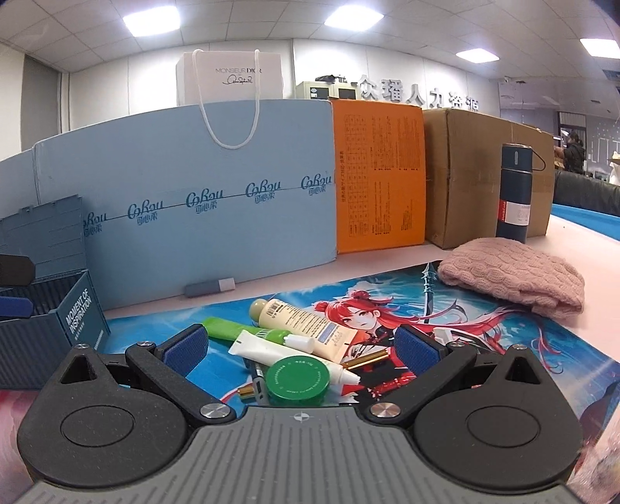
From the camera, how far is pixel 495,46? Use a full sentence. In this image, the depth of pixel 495,46 is roughly 2.59 metres.
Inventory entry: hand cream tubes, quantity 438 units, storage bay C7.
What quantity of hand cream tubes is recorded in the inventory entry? 438 units
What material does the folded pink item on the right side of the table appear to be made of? It appears to be made of a soft, plush fabric.
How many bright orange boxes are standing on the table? There is one bright orange box.
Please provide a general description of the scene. The photograph shows an indoor workspace in which a gripper is positioned before a table covered partly by an illustrated mat. Several tubes and a round container lie grouped between the gripper's fingers, while large boxes stand in a row behind them. A dark cylindrical bottle and a folded pink item are on the right, and ceiling lights illuminate the room.
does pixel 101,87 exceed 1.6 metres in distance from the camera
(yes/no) yes
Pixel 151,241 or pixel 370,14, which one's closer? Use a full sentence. Between pixel 370,14 and pixel 151,241, the one closer to the camera is pixel 151,241.
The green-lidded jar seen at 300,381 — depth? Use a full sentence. The scene depth at the green-lidded jar seen at 300,381 is 0.20 metres.
